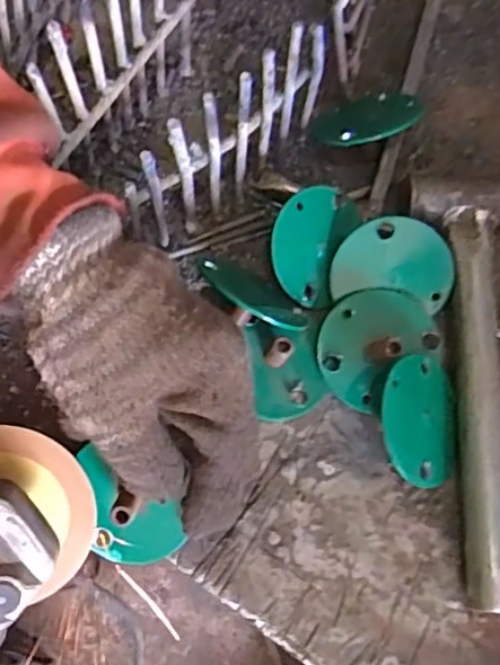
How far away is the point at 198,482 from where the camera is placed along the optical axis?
0.314 meters

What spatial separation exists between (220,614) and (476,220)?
2.876ft

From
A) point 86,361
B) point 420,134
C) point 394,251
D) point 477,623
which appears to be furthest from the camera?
point 420,134

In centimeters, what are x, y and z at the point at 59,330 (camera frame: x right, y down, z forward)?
(-8.1, -0.1, 27.8)

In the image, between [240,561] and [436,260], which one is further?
[436,260]

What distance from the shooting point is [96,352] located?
277 mm

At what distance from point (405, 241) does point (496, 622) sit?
0.663 feet

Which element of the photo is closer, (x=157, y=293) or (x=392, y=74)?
(x=157, y=293)

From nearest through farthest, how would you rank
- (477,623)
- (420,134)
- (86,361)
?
(86,361) < (477,623) < (420,134)

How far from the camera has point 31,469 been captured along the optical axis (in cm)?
32.6

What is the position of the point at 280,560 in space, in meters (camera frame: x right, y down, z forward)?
(0.015, 0.117, 0.341)

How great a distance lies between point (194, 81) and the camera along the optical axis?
447mm

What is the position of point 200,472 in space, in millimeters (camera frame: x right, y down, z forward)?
(-24, 66, 312)

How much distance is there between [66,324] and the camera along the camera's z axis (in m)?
0.276

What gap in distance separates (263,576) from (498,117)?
330 mm

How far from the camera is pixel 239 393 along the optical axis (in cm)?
29.7

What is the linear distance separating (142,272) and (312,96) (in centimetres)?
17.7

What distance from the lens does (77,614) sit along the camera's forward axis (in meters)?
1.077

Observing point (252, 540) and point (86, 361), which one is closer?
point (86, 361)

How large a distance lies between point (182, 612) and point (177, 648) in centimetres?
5.7

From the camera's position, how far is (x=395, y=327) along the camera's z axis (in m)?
0.377

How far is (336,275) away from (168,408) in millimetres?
140

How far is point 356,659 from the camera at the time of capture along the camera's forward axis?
1.066 ft
